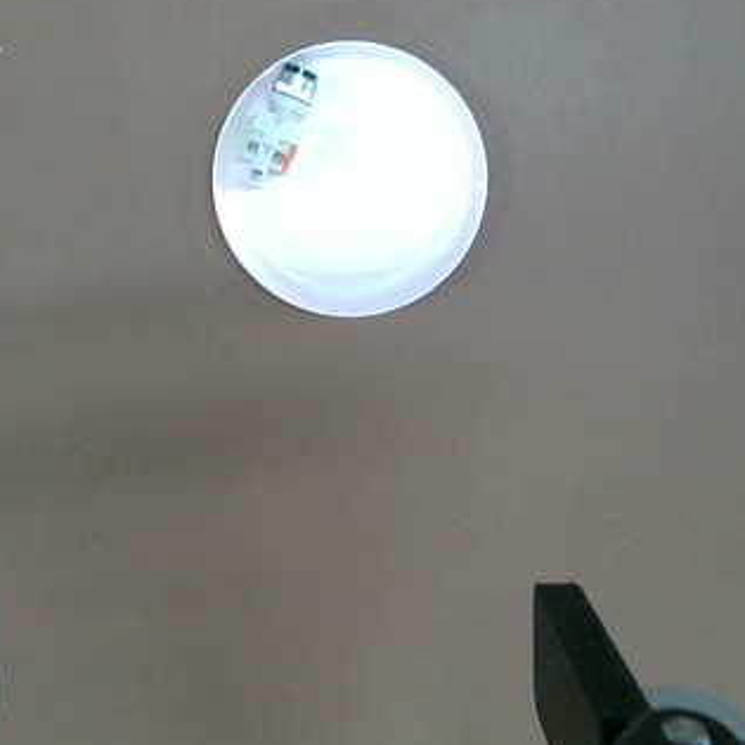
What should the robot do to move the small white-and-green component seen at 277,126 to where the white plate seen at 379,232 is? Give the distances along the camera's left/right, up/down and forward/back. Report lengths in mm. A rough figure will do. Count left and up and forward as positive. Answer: -68, -68, +35
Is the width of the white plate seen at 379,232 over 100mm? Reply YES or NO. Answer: YES
